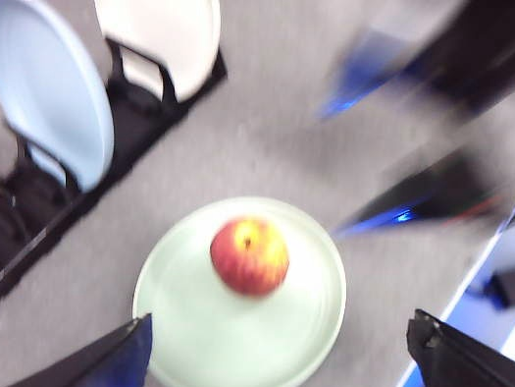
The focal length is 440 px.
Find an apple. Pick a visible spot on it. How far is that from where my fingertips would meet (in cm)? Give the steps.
Where the fingertips would meet: at (281, 326), depth ≈ 13.3 cm
Apple: at (250, 255), depth ≈ 37.9 cm
Forward = object depth - fingertip depth = 37.9 - 13.3 = 24.6 cm
Right of the fingertips ≈ -2.7 cm
Down from the fingertips ≈ -1.0 cm
Straight-line distance = √(forward² + right² + down²) = √(24.6² + (-2.7)² + (-1.0)²) = 24.8 cm
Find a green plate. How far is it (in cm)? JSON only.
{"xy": [206, 362], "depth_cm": 41.1}
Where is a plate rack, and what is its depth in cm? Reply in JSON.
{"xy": [19, 245], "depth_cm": 49.4}
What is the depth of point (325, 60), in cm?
57.7
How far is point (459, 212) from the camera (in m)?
0.219
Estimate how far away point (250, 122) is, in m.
0.548
